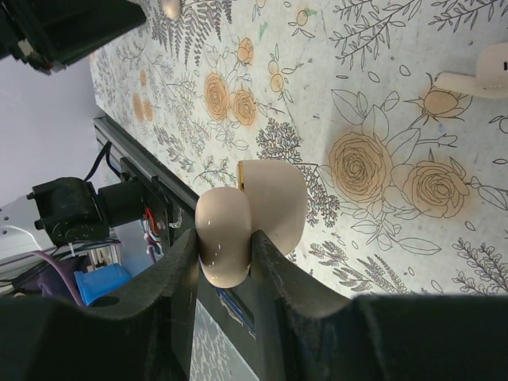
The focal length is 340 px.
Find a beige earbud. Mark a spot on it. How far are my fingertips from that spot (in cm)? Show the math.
Where the fingertips would meet: at (225, 236), depth ~ 14.9 cm
Beige earbud: at (505, 63), depth ~ 11.2 cm
Ahead = object depth - fingertip depth = 11.2 - 14.9 = -3.7 cm
Right of the fingertips ~ 9.2 cm
Down from the fingertips ~ -6.1 cm
Straight-line distance = sqrt(ahead**2 + right**2 + down**2) = sqrt((-3.7)**2 + 9.2**2 + (-6.1)**2) = 11.6 cm
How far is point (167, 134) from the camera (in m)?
0.402
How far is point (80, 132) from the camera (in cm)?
73.2
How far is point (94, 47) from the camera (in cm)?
27.2
